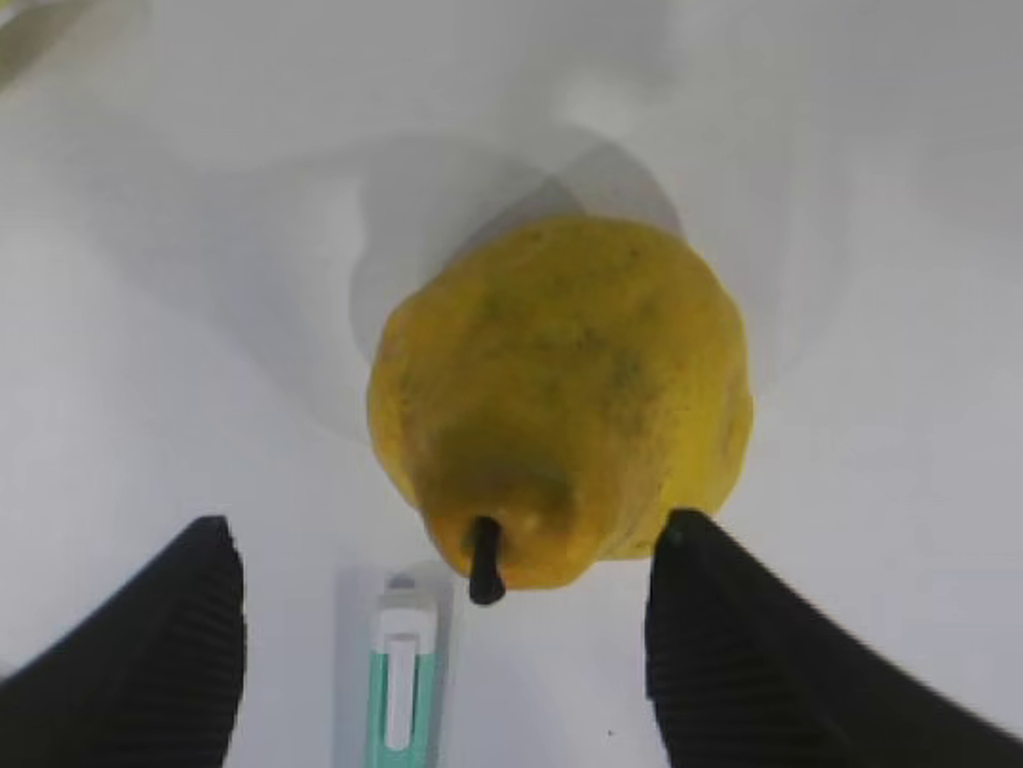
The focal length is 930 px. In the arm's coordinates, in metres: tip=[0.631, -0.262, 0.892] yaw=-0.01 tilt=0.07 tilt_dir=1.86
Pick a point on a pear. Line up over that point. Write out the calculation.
Pear: at (563, 405)
Spot straight below the gripper: (439, 469)
Offset right in the picture ≈ 0.019 m
Offset up in the picture ≈ 0.006 m
Picture right, in the arm's axes = (cos(yaw), sin(yaw)) = (cos(-0.01), sin(-0.01)) = (1.000, -0.010)
Picture up, in the arm's axes = (-sin(yaw), cos(yaw)) = (0.010, 1.000)
Move = offset right × picture right + offset up × picture up = 0.019 × (1.000, -0.010) + 0.006 × (0.010, 1.000) = (0.019, 0.006) m
Goal = tip + move = (0.631, -0.262) + (0.019, 0.006) = (0.650, -0.256) m
Length of the move = √(0.019² + 0.006²) = 0.01992 m
Lined up already (within 0.02 m)? 0.01992 < 0.02, so yes
